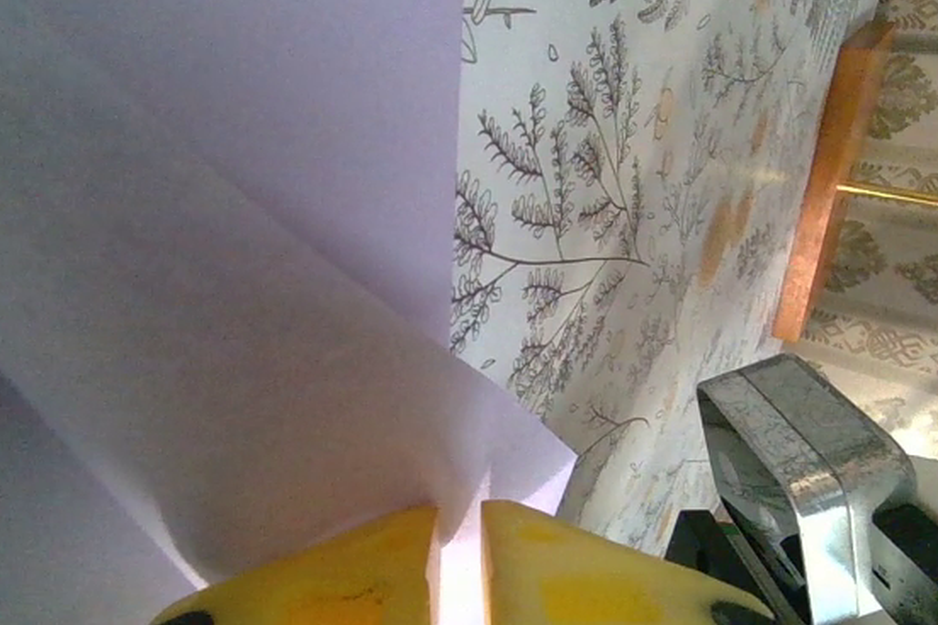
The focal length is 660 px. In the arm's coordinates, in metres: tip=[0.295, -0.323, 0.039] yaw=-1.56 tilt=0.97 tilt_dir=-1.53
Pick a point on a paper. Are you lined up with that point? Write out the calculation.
Paper: pixel (172, 326)
Where the gripper would land if lowered straight down: (347, 478)
Error right in the image ≈ -0.029 m
Error up in the image ≈ 0.042 m
Image right, in the arm's axes = (cos(yaw), sin(yaw)) = (cos(-1.56), sin(-1.56)) = (0.011, -1.000)
Image up, in the arm's axes = (-sin(yaw), cos(yaw)) = (1.000, 0.011)
Move = error right × image right + error up × image up = -0.029 × (0.011, -1.000) + 0.042 × (1.000, 0.011) = (0.042, 0.029) m
Target = tip + move = (0.295, -0.323) + (0.042, 0.029) = (0.337, -0.294) m
Length of the move = √(0.042² + 0.029²) = 0.051 m
Lined up (within 0.02 m)? 0.051 ≥ 0.02, so no
